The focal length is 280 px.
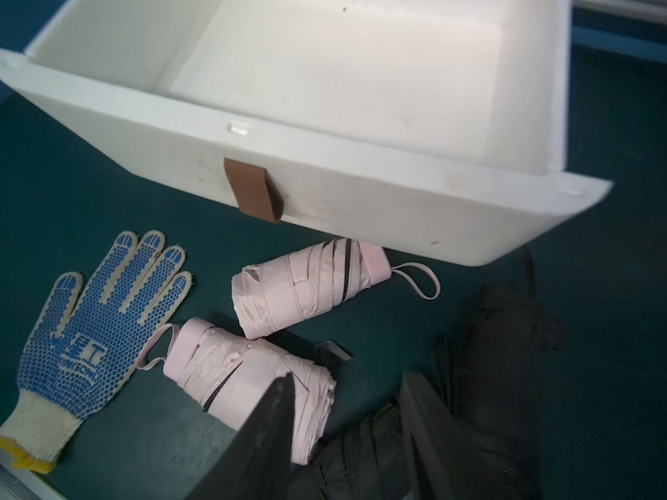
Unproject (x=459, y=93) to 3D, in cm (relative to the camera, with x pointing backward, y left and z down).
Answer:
(-21.2, -9.9, -11.4)

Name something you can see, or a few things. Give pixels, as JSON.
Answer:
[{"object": "black umbrella", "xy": [485, 389]}]

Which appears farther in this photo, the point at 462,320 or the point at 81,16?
the point at 462,320

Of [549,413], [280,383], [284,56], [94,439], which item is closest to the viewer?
[280,383]

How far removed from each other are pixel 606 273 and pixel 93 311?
56.7 cm

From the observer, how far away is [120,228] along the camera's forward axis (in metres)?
0.360

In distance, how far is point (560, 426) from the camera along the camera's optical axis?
0.255 m

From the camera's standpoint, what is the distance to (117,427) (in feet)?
0.941

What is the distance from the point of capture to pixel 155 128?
0.128 metres

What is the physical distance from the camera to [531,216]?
0.104 metres

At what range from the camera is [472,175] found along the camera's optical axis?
10.7 cm

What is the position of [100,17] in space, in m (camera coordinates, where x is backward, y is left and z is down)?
(-0.173, 0.145, -0.135)

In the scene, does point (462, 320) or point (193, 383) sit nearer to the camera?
point (193, 383)

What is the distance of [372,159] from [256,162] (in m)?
0.053

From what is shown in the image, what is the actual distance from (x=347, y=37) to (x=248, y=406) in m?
0.308

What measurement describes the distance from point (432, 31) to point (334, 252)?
0.671 ft

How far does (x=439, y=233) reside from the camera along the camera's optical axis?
0.138 meters

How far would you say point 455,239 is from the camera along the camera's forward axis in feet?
0.454
